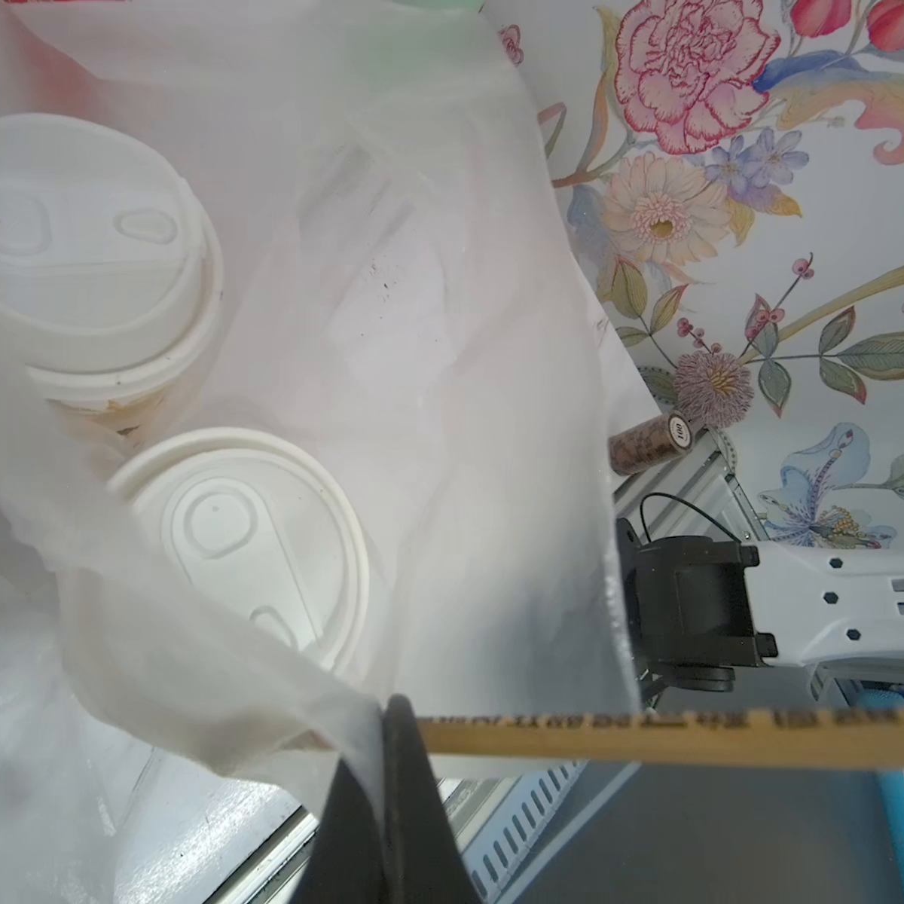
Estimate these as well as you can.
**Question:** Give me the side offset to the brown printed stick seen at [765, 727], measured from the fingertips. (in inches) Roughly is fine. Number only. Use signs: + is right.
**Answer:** +2

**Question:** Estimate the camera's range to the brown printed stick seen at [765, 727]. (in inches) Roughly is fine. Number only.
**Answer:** 3

